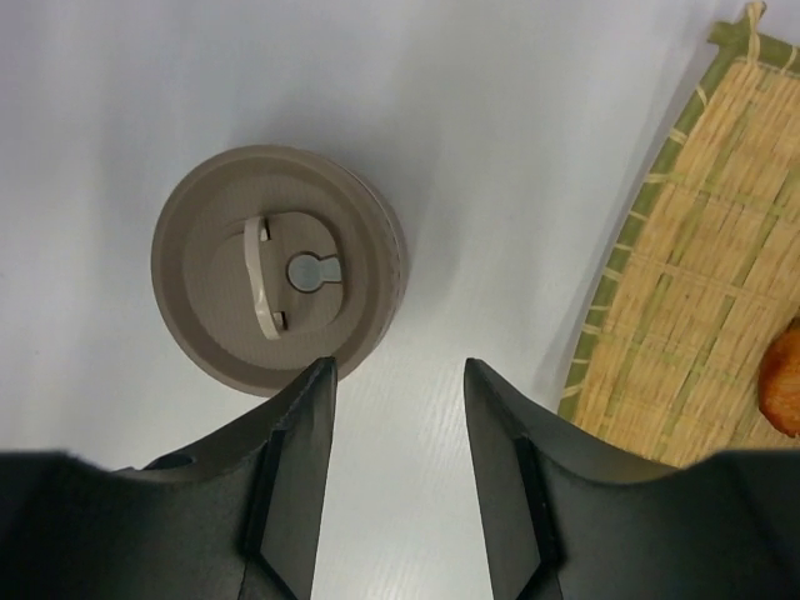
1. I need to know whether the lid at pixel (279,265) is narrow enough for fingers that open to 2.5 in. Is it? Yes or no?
no
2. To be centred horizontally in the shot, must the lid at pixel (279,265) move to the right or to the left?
right
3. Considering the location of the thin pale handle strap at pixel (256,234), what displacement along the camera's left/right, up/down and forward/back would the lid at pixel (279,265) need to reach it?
left by 0.3 in, up by 0.5 in, back by 0.3 in
